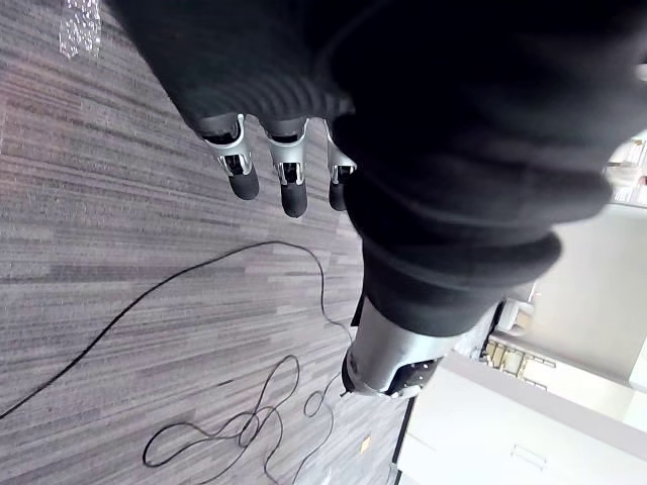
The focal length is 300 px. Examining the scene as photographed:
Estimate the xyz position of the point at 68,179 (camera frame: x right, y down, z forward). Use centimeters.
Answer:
(-45.1, -12.9, 52.2)

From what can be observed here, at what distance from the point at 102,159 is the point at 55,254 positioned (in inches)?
7.35

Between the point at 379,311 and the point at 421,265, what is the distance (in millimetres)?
17

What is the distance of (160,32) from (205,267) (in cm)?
77.6

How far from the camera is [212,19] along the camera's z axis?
0.209 ft

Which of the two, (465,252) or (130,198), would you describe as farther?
(130,198)

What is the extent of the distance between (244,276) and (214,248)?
0.440ft

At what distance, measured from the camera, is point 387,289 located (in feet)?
0.242

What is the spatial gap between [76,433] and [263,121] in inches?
33.58

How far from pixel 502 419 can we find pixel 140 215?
2.974 metres

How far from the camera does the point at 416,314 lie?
7.6 centimetres

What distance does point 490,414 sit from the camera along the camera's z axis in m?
2.568

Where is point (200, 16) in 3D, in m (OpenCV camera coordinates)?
(-0.028, -0.051, 0.065)

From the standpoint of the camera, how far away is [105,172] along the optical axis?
0.561m

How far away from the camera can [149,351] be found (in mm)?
723

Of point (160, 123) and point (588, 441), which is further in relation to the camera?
point (588, 441)

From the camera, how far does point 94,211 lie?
22.22 inches

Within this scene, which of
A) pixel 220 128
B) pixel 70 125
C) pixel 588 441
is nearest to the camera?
pixel 220 128

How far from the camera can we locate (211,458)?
969 mm

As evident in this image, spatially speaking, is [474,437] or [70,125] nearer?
[70,125]

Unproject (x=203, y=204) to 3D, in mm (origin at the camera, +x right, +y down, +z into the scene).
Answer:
(-307, -119, 731)

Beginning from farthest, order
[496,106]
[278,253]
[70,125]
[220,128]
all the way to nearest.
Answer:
1. [278,253]
2. [70,125]
3. [220,128]
4. [496,106]

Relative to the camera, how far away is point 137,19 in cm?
6.6
